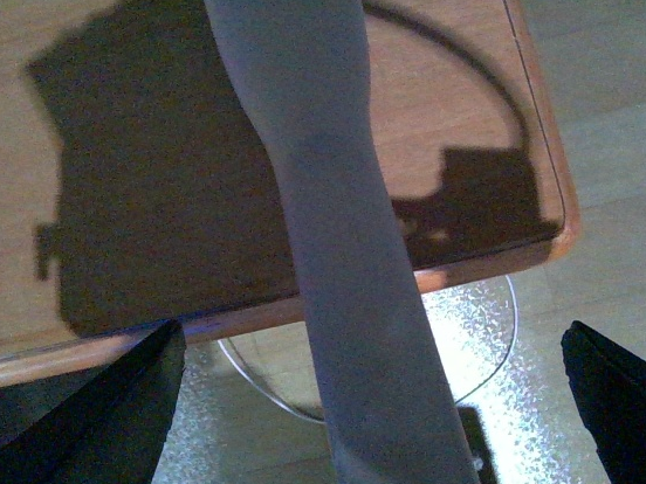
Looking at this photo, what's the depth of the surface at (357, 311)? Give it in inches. The surface at (357, 311) sits about 4 in away.
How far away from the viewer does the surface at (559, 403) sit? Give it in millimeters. Roughly 646 mm.
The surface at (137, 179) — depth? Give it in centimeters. 16 cm, roughly.
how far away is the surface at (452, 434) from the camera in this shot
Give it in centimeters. Somewhere near 9 cm.
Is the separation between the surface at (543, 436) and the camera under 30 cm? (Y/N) N
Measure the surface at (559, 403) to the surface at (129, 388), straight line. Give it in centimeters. It's about 70 cm.
